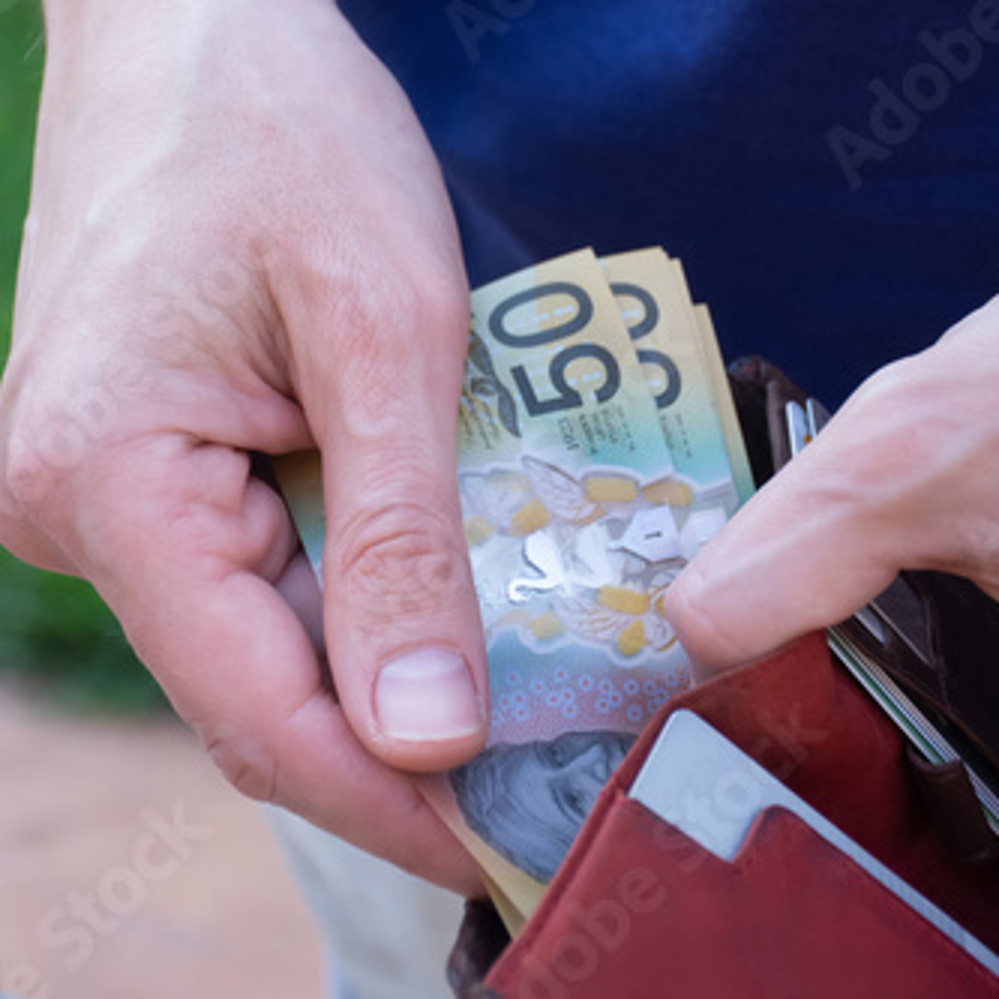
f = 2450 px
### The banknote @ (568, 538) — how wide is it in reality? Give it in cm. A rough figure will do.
7 cm

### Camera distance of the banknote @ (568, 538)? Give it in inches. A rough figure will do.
16 in

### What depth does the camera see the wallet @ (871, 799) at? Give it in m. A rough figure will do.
0.36 m

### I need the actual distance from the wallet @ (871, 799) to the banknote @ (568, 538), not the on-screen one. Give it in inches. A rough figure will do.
3 in

